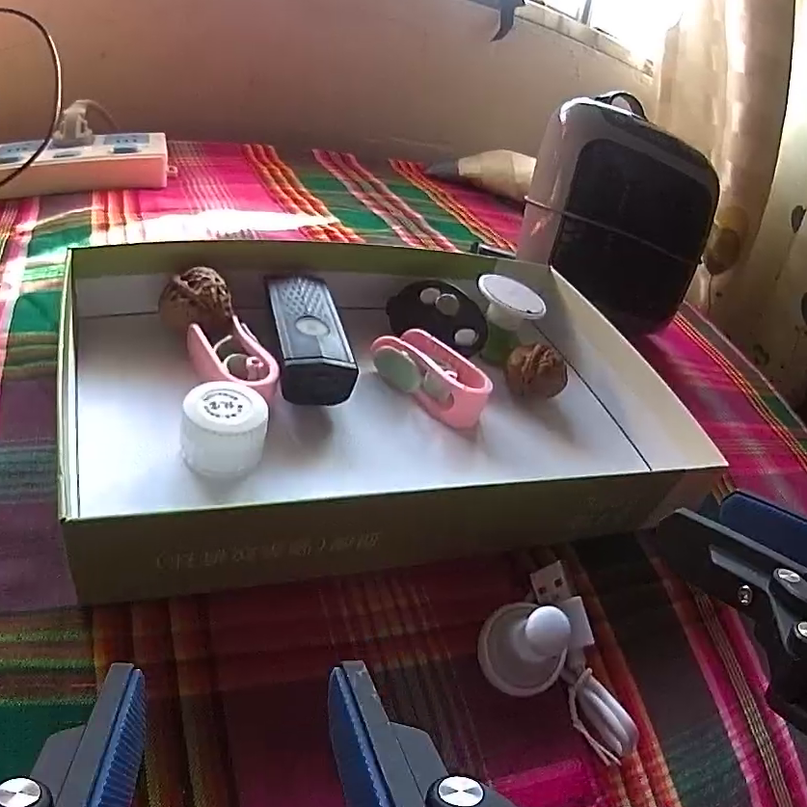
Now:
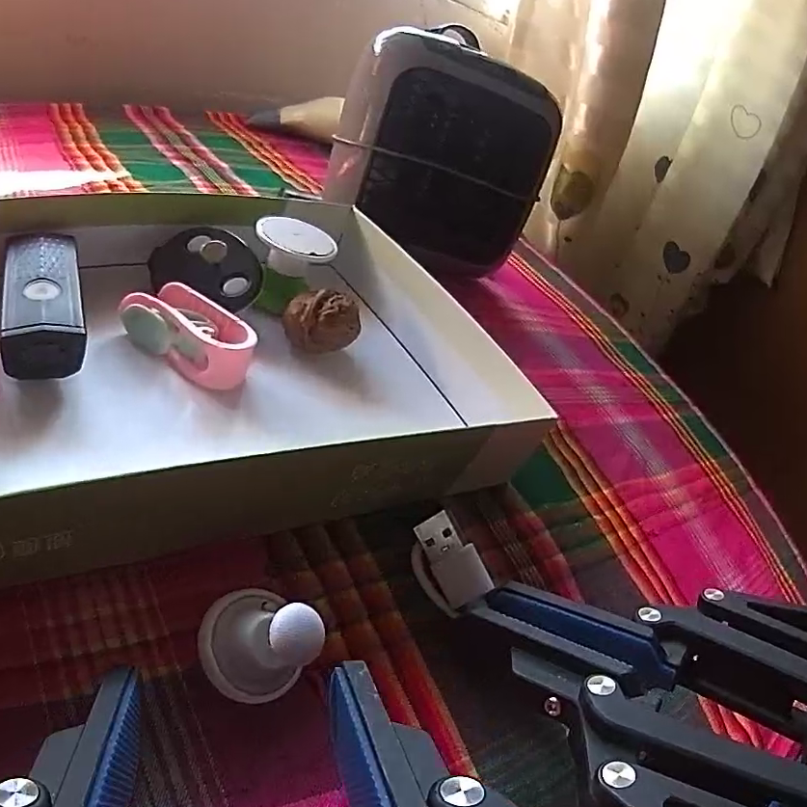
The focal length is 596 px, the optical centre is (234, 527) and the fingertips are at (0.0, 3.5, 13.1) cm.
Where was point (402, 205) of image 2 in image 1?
[587, 265]
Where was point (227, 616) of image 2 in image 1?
[505, 615]
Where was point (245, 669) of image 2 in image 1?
[512, 664]
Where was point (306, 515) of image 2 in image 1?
[535, 537]
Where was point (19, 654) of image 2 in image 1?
[320, 635]
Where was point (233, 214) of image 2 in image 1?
[455, 270]
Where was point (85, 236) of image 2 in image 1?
[331, 280]
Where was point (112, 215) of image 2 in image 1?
[352, 263]
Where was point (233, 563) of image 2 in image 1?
[485, 573]
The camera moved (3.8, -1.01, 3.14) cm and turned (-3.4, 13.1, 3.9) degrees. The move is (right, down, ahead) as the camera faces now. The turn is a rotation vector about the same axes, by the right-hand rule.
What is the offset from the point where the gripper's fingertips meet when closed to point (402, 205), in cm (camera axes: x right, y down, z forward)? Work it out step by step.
In image 1: (587, 265)
Lens distortion: too large to triangulate
Estimated depth ~ 27.0 cm
Right of the camera ~ 8.8 cm
Down from the camera ~ -16.9 cm
Offset = (right, down, depth) - fingertips = (8.8, -16.9, 27.0) - (0.0, 3.5, 13.1) = (8.8, -20.4, 13.9) cm
Between the fingers? no
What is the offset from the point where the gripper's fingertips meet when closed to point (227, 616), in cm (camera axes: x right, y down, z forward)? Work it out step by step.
In image 1: (505, 615)
Lens distortion: too large to triangulate
Estimated depth ~ 13.0 cm
Right of the camera = (x - centre x) * depth / focal length = (227 - 234) * 13.0 / 596 = -0.2 cm
Down from the camera = (y - centre y) * depth / focal length = (616 - 527) * 13.0 / 596 = 1.9 cm
Offset = (right, down, depth) - fingertips = (-0.2, 1.9, 13.0) - (0.0, 3.5, 13.1) = (-0.2, -1.6, -0.1) cm
Between the fingers? maybe
